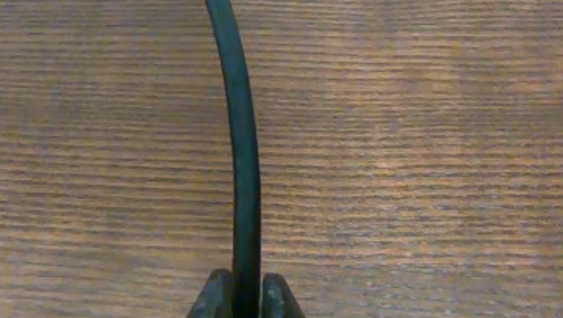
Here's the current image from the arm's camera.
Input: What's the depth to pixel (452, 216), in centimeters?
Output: approx. 15 centimeters
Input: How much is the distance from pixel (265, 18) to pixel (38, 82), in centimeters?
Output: approx. 7 centimeters
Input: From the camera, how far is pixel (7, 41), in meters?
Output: approx. 0.15 meters
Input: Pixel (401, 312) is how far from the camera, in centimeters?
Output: approx. 15 centimeters
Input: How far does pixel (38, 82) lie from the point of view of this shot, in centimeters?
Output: approx. 15 centimeters
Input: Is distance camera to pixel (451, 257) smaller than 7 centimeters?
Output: no
